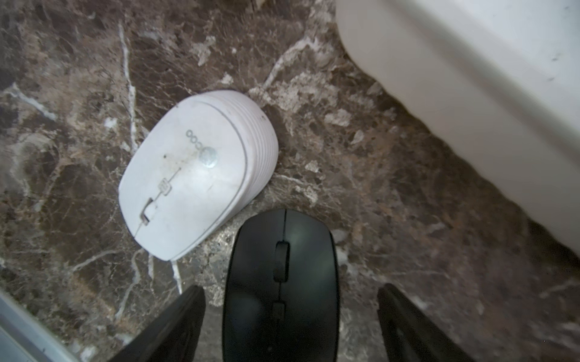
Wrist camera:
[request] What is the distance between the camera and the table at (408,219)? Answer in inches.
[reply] The table at (408,219) sits about 4.6 in away.
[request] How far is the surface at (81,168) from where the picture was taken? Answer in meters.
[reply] Its depth is about 0.136 m.
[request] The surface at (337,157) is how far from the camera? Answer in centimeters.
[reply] It's roughly 12.1 cm from the lens.
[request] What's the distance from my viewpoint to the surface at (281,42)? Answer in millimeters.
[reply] Looks like 125 mm.
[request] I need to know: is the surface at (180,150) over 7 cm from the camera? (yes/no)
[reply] Yes
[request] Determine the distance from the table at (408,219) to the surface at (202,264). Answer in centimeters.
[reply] About 12.6 cm apart.
